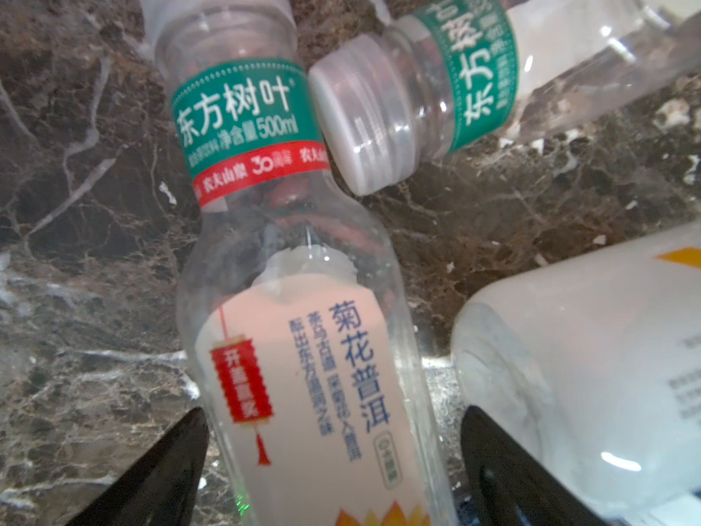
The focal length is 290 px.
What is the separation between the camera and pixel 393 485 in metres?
0.073

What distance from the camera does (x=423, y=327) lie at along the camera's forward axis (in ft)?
0.451

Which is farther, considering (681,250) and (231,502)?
(231,502)

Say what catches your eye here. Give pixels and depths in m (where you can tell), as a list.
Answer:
- white-labelled bottle (602,373): 0.078 m
- clear bottle (306,364)

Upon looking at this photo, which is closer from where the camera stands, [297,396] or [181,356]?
[297,396]

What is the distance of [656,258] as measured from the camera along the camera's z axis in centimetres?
9.0

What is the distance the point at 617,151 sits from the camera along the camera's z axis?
0.138 metres

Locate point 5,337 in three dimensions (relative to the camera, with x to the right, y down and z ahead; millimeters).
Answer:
(-142, 29, 113)

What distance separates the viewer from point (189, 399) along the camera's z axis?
0.127 metres

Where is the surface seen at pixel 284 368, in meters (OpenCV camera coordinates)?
(-0.015, 0.022, 0.066)

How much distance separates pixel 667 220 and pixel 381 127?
155mm

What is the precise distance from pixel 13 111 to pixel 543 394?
19.7 centimetres

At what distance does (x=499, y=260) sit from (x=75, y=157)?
0.181 meters

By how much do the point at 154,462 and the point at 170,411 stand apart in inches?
2.75

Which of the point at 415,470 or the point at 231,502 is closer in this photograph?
the point at 415,470

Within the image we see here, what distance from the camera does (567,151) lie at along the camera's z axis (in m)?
0.135

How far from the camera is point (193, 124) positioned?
0.070 metres

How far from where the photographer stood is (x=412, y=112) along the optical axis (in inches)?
3.10
